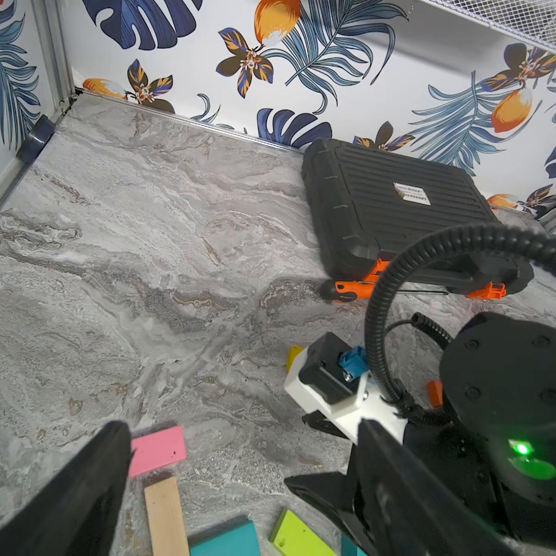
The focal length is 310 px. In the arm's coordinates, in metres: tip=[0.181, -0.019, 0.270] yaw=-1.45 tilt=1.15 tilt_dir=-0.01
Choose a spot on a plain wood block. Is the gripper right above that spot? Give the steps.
Plain wood block: pixel (163, 496)
Spot straight below the gripper: (171, 495)
Gap right in the image ≈ -0.006 m
Gap up in the image ≈ -0.001 m
Image right, in the arm's axes = (cos(yaw), sin(yaw)) = (cos(-1.45), sin(-1.45)) = (0.121, -0.993)
Image up, in the arm's axes = (-sin(yaw), cos(yaw)) = (0.993, 0.121)
Move = gap right × image right + gap up × image up = -0.006 × (0.121, -0.993) + (-0.001) × (0.993, 0.121) = (-0.002, 0.006) m
Goal = tip + move = (0.181, -0.019) + (-0.002, 0.006) = (0.179, -0.013) m
Distance to move = √((-0.002)² + 0.006²) = 0.006 m
Lined up (within 0.02 m)? 0.006 < 0.02, so yes
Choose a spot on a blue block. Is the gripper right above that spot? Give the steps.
Blue block: pixel (234, 537)
Spot straight below the gripper: (171, 495)
Gap right in the image ≈ 0.062 m
Gap up in the image ≈ -0.030 m
Image right, in the arm's axes = (cos(yaw), sin(yaw)) = (cos(-1.45), sin(-1.45)) = (0.121, -0.993)
Image up, in the arm's axes = (-sin(yaw), cos(yaw)) = (0.993, 0.121)
Move = gap right × image right + gap up × image up = 0.062 × (0.121, -0.993) + (-0.030) × (0.993, 0.121) = (-0.022, -0.065) m
Goal = tip + move = (0.181, -0.019) + (-0.022, -0.065) = (0.159, -0.084) m
Distance to move = √((-0.022)² + (-0.065)²) = 0.069 m
Lined up (within 0.02 m)? 0.069 ≥ 0.02, so no
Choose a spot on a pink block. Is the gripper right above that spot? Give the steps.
Pink block: pixel (160, 448)
Spot straight below the gripper: (171, 495)
Gap right in the image ≈ -0.015 m
Gap up in the image ≈ 0.034 m
Image right, in the arm's axes = (cos(yaw), sin(yaw)) = (cos(-1.45), sin(-1.45)) = (0.121, -0.993)
Image up, in the arm's axes = (-sin(yaw), cos(yaw)) = (0.993, 0.121)
Move = gap right × image right + gap up × image up = -0.015 × (0.121, -0.993) + 0.034 × (0.993, 0.121) = (0.032, 0.019) m
Goal = tip + move = (0.181, -0.019) + (0.032, 0.019) = (0.213, 0.000) m
Distance to move = √(0.032² + 0.019²) = 0.037 m
Lined up (within 0.02 m)? 0.037 ≥ 0.02, so no
